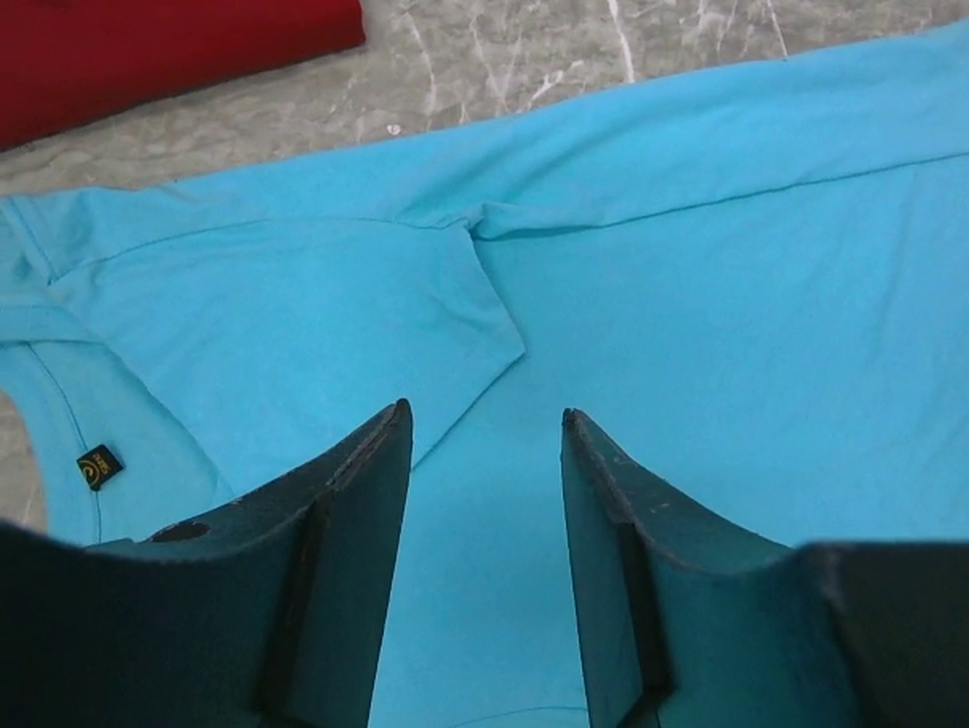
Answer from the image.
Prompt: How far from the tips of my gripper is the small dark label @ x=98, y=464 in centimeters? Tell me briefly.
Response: The distance separating the small dark label @ x=98, y=464 from the fingertips is 24.5 centimeters.

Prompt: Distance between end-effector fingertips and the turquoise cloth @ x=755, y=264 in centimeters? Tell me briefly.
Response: The gap between the jaw tips and the turquoise cloth @ x=755, y=264 is about 27.8 centimeters.

